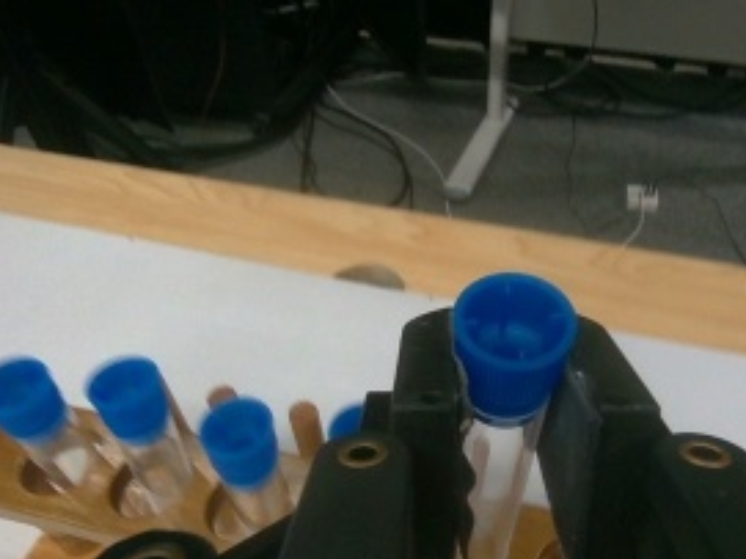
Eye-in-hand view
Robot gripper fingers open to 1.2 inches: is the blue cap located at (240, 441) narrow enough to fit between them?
yes

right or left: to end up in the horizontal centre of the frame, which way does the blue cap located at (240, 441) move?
right

